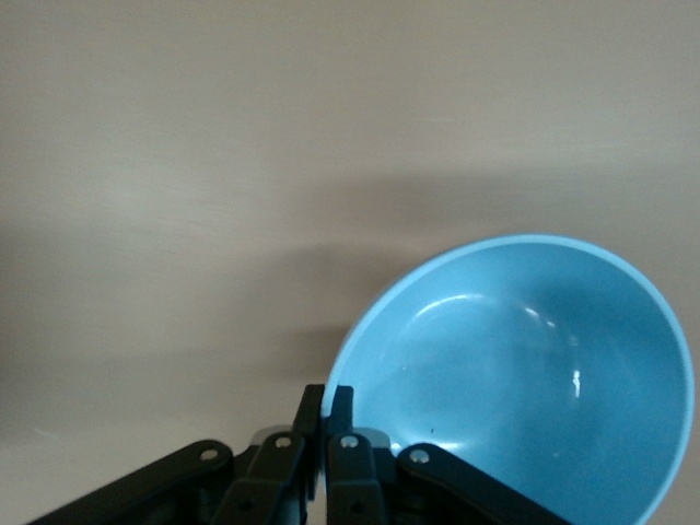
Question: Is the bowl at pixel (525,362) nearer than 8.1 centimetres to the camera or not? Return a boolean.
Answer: false

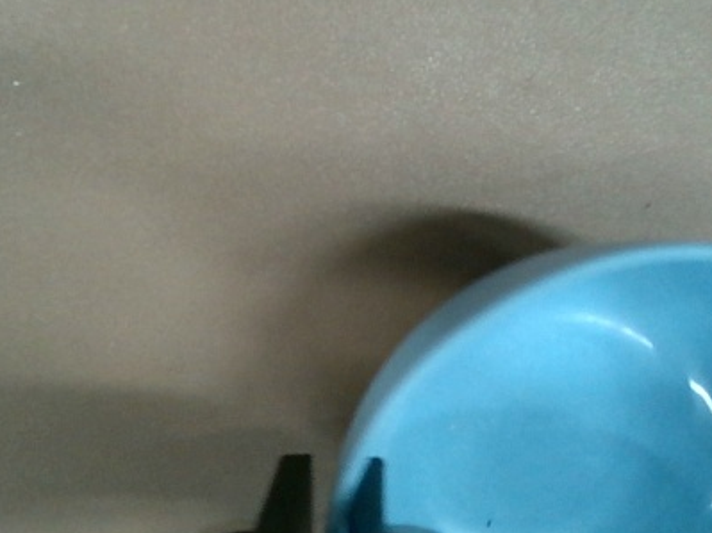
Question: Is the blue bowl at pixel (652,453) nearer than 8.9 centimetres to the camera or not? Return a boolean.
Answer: false

